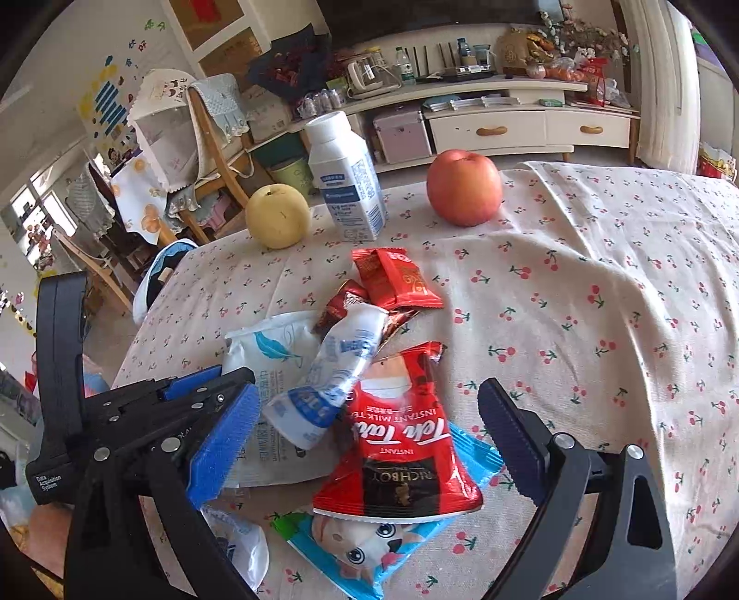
**How far from the camera would you say the spot at pixel [425, 393] is? In cm, please. Digits only.**
15.2

**Of the spot at pixel [263, 137] and the spot at pixel [345, 465], which is a longer way from the camera?**
spot at pixel [263, 137]

**How far are the spot at pixel [345, 465] and the spot at pixel [235, 227] from each other? In cm, please. Digits only.**
181.1

**From the camera's point of view, which is nearer: the spot at pixel [435, 195] or the spot at pixel [272, 486]?**
spot at pixel [272, 486]

**The spot at pixel [235, 227] vs the spot at pixel [173, 179]: is the first one farther from the camera? Answer yes or no.**
yes

**Next, the distance between the spot at pixel [435, 195] and the spot at pixel [272, 486]. In cm, please. Digits only.**
28.2

